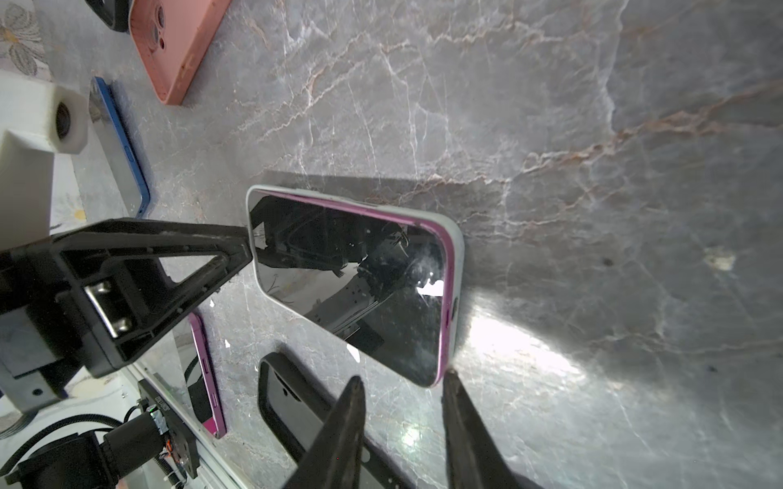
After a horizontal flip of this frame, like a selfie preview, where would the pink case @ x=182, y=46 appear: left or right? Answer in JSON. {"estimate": "right"}
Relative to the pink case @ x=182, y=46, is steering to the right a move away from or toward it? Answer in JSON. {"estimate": "away from"}
